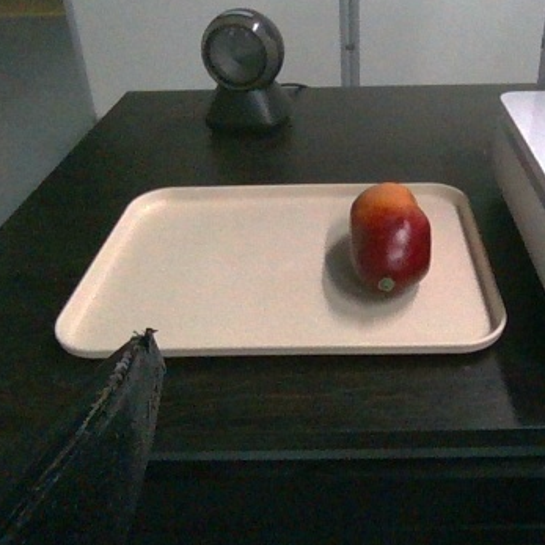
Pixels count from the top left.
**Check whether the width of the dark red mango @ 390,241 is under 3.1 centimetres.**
No

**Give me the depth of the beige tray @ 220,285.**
That's 47.4 centimetres.

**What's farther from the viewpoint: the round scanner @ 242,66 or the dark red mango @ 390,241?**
It's the round scanner.

